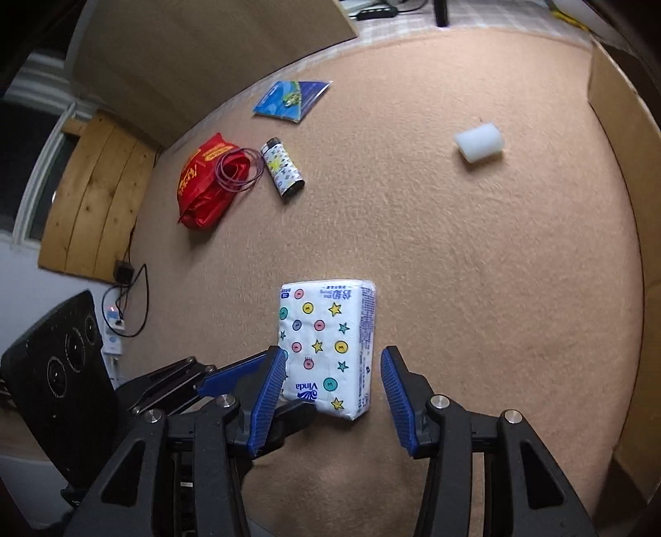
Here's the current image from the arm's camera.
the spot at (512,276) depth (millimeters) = 110
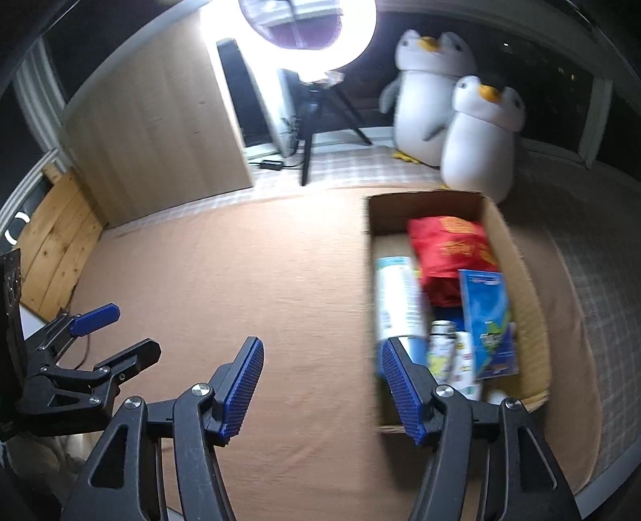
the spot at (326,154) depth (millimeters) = 492
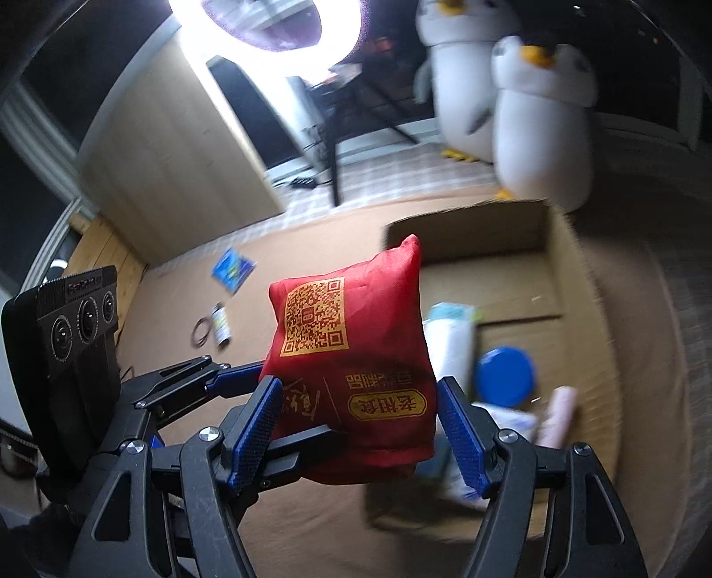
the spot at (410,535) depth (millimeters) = 171
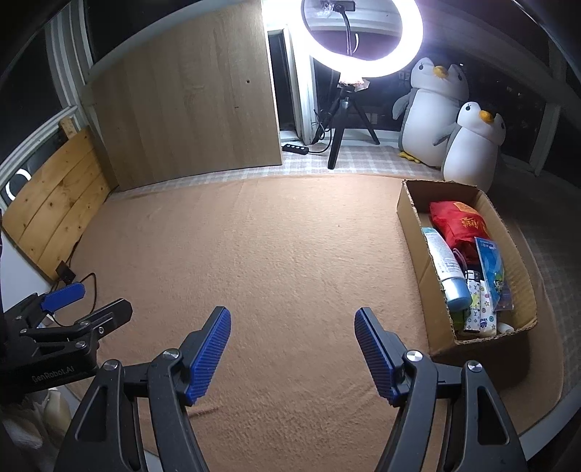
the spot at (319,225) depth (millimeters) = 357
